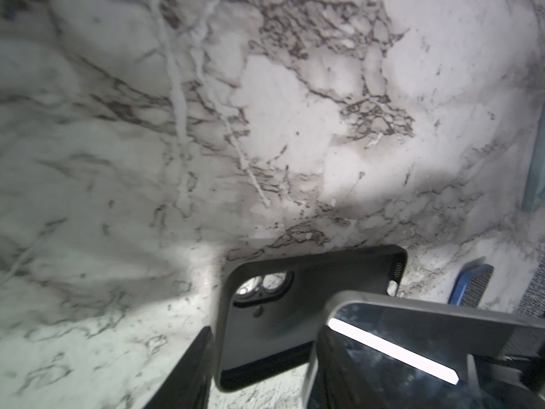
In this image, the depth of pixel (533, 372) is roughly 5.6 inches.
The image puts pixel (261, 127) at a depth of 4.0 inches.
Measured from the camera, the closer of pixel (222, 95) and pixel (360, 47) is pixel (222, 95).
The image puts pixel (253, 285) at a depth of 4.8 inches.
The estimated distance from pixel (222, 95) to pixel (261, 127) is 0.8 inches.
